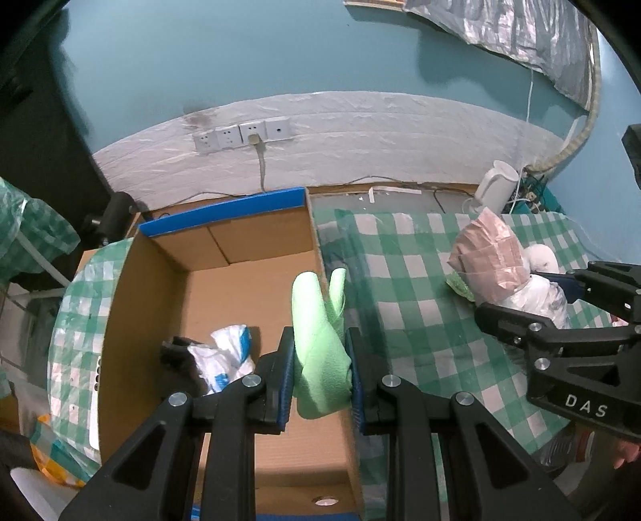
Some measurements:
What's the z-distance of the white-and-blue plastic bag at (224, 356) from the camera (cm)? Roughly is fine.
22 centimetres.
What's the z-distance of the light green cloth at (318, 341) from the camera (cm)? Roughly is fine.
10 centimetres.
What's the z-distance of pixel (226, 471) from the camera (cm)? Roughly is fine.
4 centimetres.
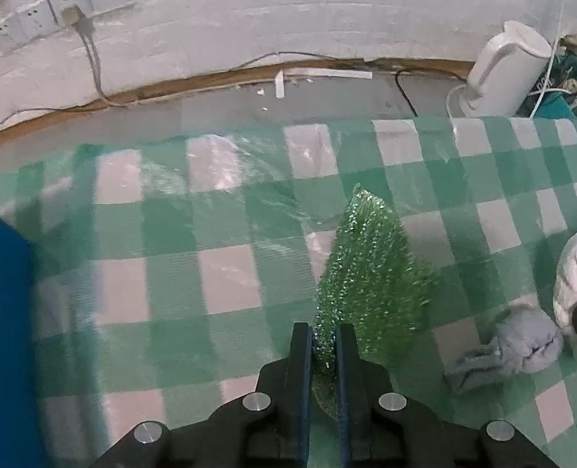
What's the z-distance of the checked tablecloth at (230, 274) from the camera (cm)? Roughly is fine.
18 centimetres.
What's the z-distance of the white kettle at (505, 74) from the camera (cm)? Roughly is fine.
57 centimetres.
What's the z-distance of the small grey cloth at (511, 355) from the camera (cm)? Roughly is fine.
15 centimetres.
